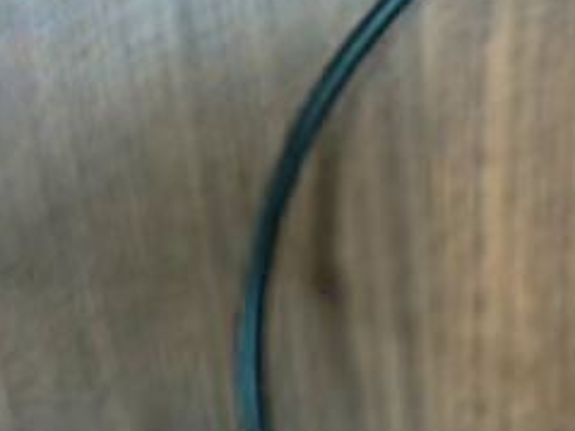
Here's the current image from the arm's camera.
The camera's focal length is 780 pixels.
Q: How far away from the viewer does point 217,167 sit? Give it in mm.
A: 119 millimeters
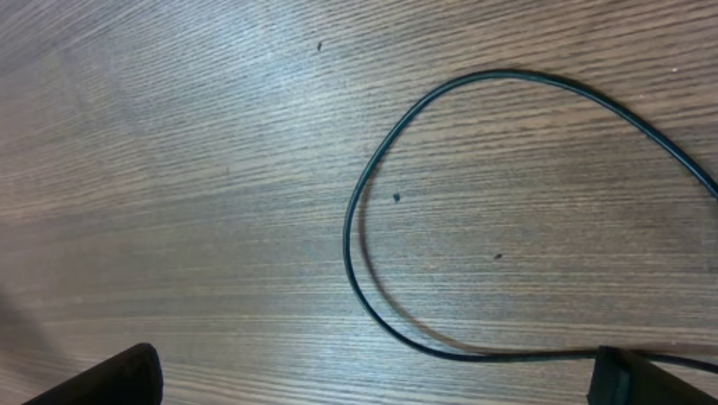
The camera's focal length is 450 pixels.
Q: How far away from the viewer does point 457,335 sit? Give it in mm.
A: 224 millimeters
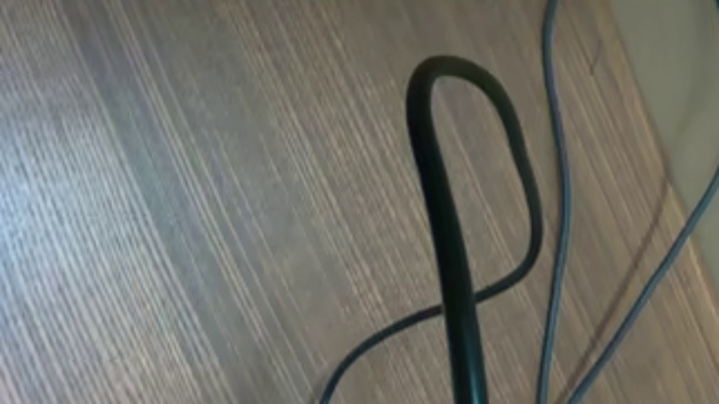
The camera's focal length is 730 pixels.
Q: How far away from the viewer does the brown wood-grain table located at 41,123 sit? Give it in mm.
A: 298 millimeters
